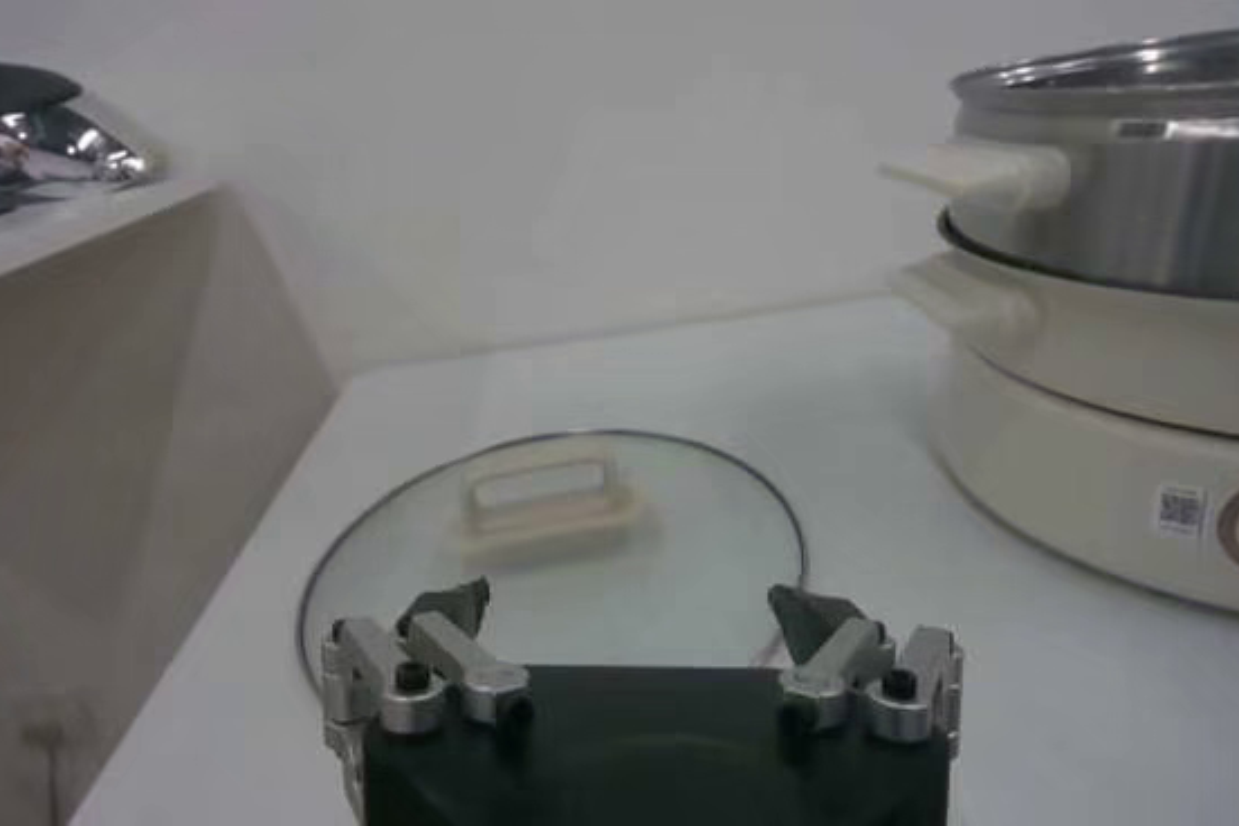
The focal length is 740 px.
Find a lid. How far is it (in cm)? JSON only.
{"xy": [631, 537], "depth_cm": 43.0}
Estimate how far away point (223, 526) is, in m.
0.811
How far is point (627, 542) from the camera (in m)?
0.427
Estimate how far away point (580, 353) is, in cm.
68.9
